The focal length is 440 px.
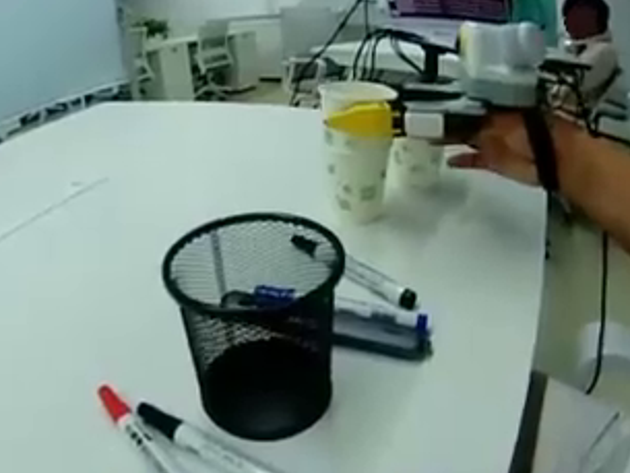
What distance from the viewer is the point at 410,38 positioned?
0.735 meters

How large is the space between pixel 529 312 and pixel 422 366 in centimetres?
11.7

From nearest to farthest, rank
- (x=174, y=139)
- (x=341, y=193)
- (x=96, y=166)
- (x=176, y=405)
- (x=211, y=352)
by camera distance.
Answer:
(x=211, y=352) → (x=176, y=405) → (x=341, y=193) → (x=96, y=166) → (x=174, y=139)

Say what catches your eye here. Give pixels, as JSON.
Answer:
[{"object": "mesh pen holder", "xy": [255, 323]}]

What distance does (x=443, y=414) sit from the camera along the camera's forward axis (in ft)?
0.787

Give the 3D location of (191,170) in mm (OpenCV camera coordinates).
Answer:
(-176, -97, 602)

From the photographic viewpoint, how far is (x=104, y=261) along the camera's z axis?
39.4 cm

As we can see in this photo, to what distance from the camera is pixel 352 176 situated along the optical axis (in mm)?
416

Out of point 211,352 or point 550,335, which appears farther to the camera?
point 550,335

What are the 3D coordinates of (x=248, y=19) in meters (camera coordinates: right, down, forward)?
(-0.780, -2.827, 5.089)

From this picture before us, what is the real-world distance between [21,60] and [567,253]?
2.351 metres

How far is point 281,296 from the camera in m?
0.268

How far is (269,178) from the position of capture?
56.3 cm

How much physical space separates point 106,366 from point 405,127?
304 millimetres

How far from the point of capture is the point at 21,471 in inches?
7.41

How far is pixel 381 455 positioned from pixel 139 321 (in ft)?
0.689

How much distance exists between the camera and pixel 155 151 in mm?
695

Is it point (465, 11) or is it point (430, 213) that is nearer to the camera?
point (430, 213)
